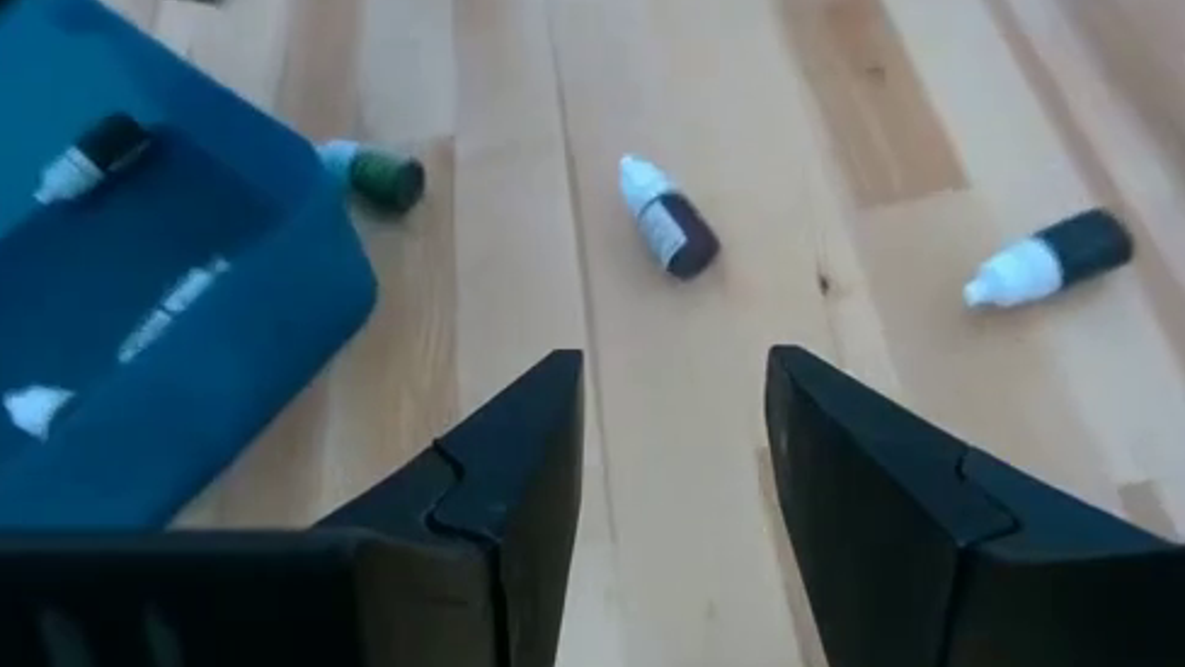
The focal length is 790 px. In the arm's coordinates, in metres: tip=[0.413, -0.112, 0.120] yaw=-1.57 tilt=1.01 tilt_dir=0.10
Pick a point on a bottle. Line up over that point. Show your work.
Bottle: at (677, 231)
Going straight down, the gripper lands at: (718, 601)
Error right in the picture ≈ -0.003 m
Error up in the picture ≈ 0.104 m
Picture right, in the arm's axes = (cos(yaw), sin(yaw)) = (cos(-1.57), sin(-1.57)) = (0.001, -1.000)
Picture up, in the arm's axes = (-sin(yaw), cos(yaw)) = (1.000, 0.001)
Move = error right × picture right + error up × picture up = -0.003 × (0.001, -1.000) + 0.104 × (1.000, 0.001) = (0.104, 0.003) m
Target = tip + move = (0.413, -0.112) + (0.104, 0.003) = (0.517, -0.109) m
Length of the move = √(0.104² + 0.003²) = 0.104 m
Lined up to begin with (within 0.02 m)? 0.104 ≥ 0.02, so no
